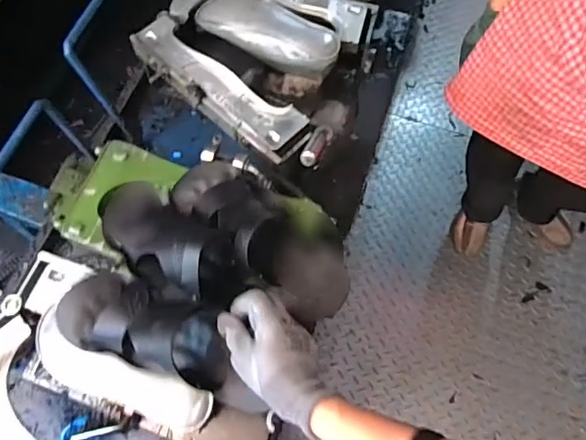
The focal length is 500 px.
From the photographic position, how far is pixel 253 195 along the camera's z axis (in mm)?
696

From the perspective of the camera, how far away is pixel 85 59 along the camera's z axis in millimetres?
2056

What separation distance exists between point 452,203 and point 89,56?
156.9cm

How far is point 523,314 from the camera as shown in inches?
60.31

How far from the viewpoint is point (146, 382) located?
75.2 centimetres

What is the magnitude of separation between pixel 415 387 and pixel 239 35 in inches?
41.65

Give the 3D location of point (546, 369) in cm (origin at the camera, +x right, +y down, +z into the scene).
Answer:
(73.1, 43.3, 147.9)

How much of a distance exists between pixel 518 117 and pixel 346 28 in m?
0.437

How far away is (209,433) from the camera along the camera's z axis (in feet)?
2.497

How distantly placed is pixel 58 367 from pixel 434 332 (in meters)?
1.119

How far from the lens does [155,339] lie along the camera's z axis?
547mm

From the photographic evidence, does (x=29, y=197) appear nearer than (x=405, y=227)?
Yes

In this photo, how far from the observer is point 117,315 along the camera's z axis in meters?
0.594

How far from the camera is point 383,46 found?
1085 millimetres

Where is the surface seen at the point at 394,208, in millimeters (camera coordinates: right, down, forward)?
(334, -38, 1680)

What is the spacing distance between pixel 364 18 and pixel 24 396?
869 mm

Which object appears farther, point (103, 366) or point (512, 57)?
point (512, 57)

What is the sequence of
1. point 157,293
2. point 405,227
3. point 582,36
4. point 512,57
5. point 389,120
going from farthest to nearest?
point 389,120
point 405,227
point 512,57
point 582,36
point 157,293

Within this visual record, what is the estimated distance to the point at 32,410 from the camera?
30.44 inches

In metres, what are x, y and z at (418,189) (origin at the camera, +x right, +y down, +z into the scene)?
(0.422, -0.104, 1.722)

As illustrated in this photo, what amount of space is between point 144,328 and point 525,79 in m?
0.858

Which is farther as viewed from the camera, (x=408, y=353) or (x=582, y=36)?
(x=408, y=353)

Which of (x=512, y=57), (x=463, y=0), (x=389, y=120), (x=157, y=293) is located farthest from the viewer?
(x=463, y=0)
